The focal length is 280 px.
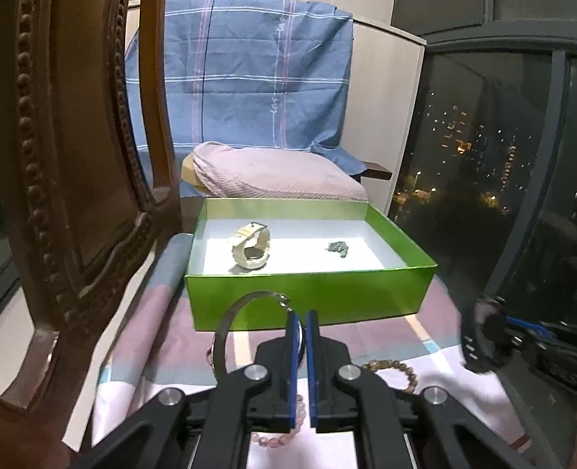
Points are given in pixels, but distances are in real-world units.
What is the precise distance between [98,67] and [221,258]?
0.30 m

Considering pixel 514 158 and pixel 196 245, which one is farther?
pixel 514 158

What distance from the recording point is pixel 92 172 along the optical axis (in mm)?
181

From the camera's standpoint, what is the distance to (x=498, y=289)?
2.157ft

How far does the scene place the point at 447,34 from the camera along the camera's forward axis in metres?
0.81

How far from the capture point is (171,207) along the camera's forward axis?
0.36 meters

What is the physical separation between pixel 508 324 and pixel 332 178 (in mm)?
469

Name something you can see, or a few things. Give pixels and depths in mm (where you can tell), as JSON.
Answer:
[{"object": "small dark trinket", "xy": [338, 248], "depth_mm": 439}, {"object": "silver bangle", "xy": [227, 325]}, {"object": "cream wristwatch", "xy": [251, 250]}, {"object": "green box", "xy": [308, 289], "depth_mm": 263}]

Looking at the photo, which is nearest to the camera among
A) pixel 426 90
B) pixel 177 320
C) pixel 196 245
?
pixel 177 320

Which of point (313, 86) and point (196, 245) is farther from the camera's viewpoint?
point (313, 86)

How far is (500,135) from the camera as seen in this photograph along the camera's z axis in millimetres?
683

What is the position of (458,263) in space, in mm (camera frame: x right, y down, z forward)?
(638, 102, 895)

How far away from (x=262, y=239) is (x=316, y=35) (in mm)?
964

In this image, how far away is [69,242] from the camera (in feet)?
0.48

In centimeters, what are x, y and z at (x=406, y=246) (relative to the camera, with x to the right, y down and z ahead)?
(15.8, 1.5, 34.6)

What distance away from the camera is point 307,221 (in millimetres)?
454

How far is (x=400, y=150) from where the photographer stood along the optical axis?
1.22 metres

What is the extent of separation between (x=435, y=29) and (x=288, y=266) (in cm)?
128.5
